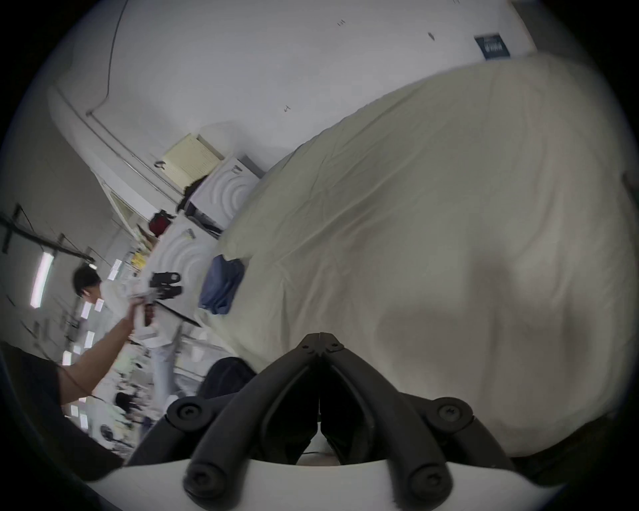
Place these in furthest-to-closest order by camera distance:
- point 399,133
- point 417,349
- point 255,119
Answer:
point 255,119 > point 399,133 > point 417,349

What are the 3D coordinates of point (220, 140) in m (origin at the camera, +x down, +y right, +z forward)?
(-1.023, -0.881, 1.331)

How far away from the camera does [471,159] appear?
0.181 meters

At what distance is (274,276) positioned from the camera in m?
0.363

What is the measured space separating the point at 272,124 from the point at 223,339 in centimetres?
134.2

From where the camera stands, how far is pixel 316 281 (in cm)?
27.1

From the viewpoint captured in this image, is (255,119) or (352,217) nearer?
(352,217)

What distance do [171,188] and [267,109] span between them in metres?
1.437

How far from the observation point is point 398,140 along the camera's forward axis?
0.323 m

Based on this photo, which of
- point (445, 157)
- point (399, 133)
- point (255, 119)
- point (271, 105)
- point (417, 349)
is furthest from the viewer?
point (255, 119)

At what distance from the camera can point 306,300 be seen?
265 millimetres

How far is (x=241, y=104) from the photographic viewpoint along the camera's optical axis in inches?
39.15

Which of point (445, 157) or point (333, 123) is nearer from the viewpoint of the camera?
point (445, 157)

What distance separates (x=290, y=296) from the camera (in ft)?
0.965

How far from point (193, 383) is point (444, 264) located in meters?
1.522

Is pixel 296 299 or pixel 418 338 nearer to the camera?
pixel 418 338

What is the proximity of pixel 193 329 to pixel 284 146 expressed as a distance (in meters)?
1.474

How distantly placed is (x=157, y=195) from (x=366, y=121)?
85.00 inches

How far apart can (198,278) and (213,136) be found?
1.254 m

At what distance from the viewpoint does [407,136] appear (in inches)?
12.17

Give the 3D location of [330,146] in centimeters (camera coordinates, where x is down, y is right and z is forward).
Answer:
(-39.3, 4.0, 60.5)

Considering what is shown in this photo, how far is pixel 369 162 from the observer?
35.1 cm

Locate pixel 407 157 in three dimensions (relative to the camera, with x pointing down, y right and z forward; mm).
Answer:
(-171, 152, 278)
